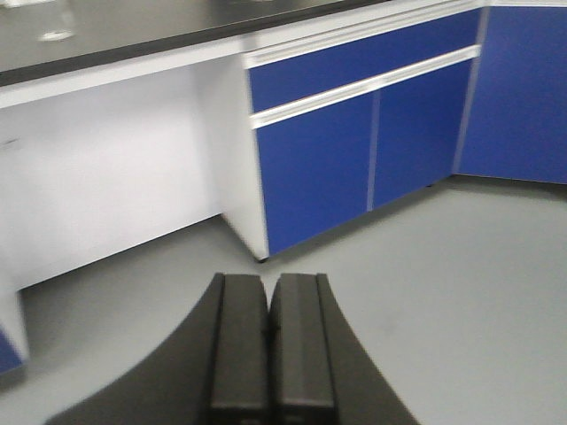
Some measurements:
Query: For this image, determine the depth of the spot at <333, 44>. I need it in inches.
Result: 41.3 in
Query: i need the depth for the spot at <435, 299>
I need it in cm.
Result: 123.4 cm
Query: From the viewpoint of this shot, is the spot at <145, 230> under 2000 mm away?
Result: Yes
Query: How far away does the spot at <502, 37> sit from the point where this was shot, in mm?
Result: 1297 mm
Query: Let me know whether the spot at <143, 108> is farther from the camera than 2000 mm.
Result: No
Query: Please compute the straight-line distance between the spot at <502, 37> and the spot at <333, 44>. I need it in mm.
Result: 594 mm
